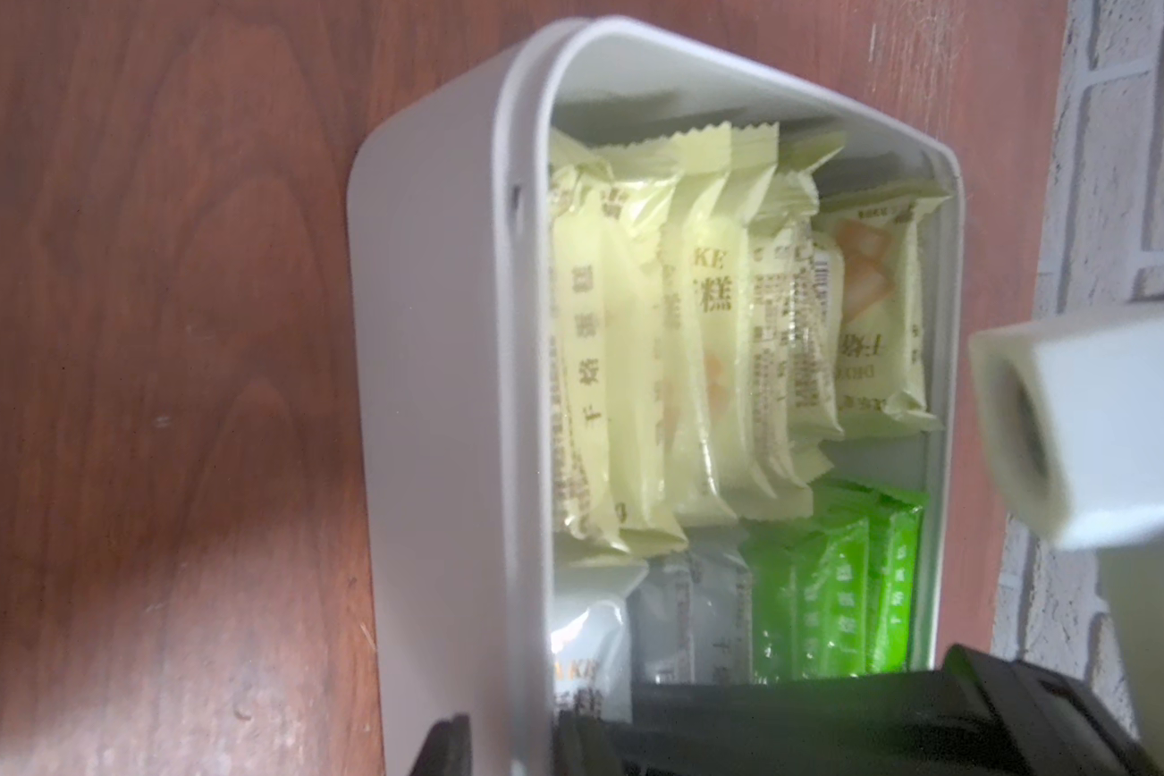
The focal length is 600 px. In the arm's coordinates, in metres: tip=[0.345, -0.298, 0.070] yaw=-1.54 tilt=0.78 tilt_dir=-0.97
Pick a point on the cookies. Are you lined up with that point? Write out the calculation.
Cookies: at (693, 365)
Going straight down, the gripper lands at: (500, 714)
Gap right in the image ≈ 0.062 m
Gap up in the image ≈ 0.052 m
Image right, in the arm's axes = (cos(yaw), sin(yaw)) = (cos(-1.54), sin(-1.54)) = (0.031, -1.000)
Image up, in the arm's axes = (-sin(yaw), cos(yaw)) = (1.000, 0.031)
Move = gap right × image right + gap up × image up = 0.062 × (0.031, -1.000) + 0.052 × (1.000, 0.031) = (0.054, -0.060) m
Target = tip + move = (0.345, -0.298) + (0.054, -0.060) = (0.399, -0.358) m
Distance to move = √(0.054² + (-0.060)²) = 0.081 m
Lined up (within 0.02 m)? 0.081 ≥ 0.02, so no
